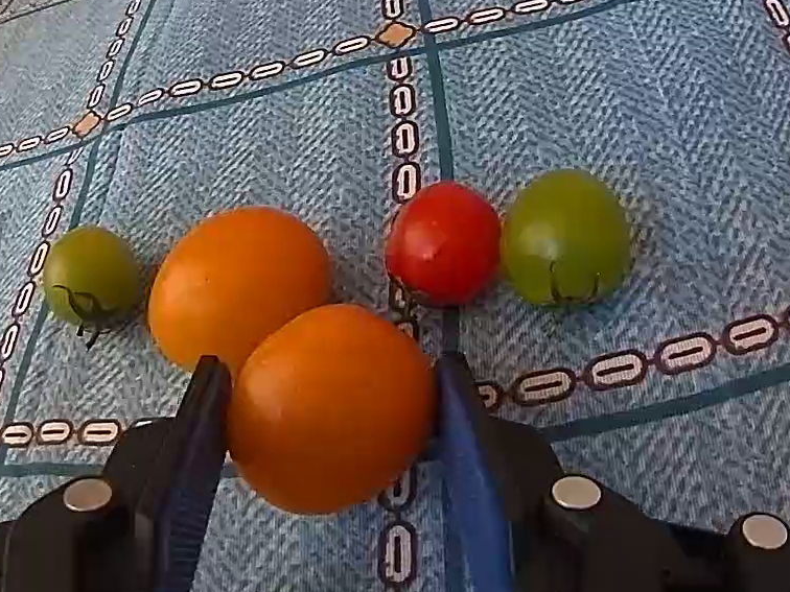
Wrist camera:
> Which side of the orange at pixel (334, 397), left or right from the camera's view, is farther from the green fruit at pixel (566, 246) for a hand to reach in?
left
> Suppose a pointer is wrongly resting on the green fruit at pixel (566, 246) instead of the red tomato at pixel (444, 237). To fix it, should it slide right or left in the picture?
left
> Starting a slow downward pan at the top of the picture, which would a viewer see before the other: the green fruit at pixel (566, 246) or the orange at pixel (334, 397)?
the green fruit
